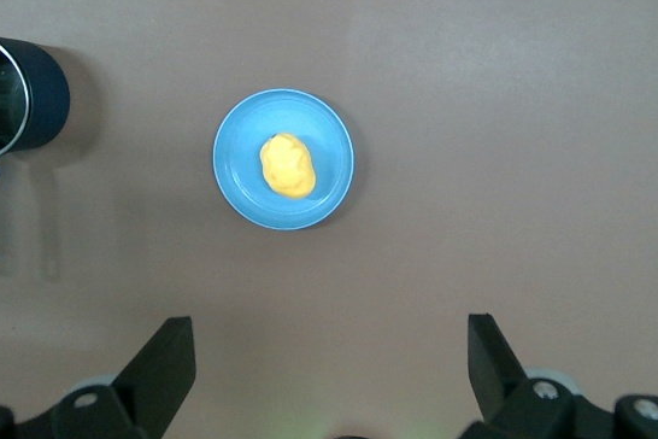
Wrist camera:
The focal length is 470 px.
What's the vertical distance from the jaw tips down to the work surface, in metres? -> Around 0.504 m
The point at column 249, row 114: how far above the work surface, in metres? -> Around 0.016 m
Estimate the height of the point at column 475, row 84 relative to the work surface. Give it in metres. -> Around 0.000 m
